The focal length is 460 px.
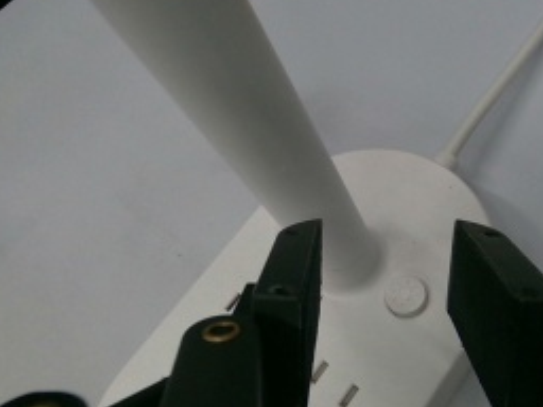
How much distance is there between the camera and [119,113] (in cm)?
32.8

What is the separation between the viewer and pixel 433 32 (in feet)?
0.808

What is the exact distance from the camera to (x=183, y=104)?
9.2cm

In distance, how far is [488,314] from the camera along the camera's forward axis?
76 mm

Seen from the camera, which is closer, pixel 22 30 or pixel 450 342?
pixel 450 342

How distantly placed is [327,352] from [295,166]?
0.073m

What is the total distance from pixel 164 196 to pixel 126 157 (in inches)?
1.94

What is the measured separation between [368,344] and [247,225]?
0.235 ft

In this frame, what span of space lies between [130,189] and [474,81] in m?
0.198

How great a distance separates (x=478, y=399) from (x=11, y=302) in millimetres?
248

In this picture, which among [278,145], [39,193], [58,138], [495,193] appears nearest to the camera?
[278,145]

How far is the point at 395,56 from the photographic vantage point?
249mm

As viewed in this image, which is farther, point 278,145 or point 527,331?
point 278,145

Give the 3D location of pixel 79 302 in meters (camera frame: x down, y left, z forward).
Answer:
(0.051, 0.097, 0.252)

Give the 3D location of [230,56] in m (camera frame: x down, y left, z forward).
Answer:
(-0.026, 0.007, 0.084)

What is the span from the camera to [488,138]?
0.653 feet

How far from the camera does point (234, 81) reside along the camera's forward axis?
8.7cm

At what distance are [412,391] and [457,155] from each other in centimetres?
10.4

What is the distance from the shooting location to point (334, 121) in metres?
0.243

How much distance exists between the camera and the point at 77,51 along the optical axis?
1.309ft

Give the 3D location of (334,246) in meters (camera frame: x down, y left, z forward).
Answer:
(0.013, -0.019, 0.136)

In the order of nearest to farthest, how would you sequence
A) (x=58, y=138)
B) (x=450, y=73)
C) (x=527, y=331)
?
(x=527, y=331), (x=450, y=73), (x=58, y=138)

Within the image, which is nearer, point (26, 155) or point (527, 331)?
point (527, 331)
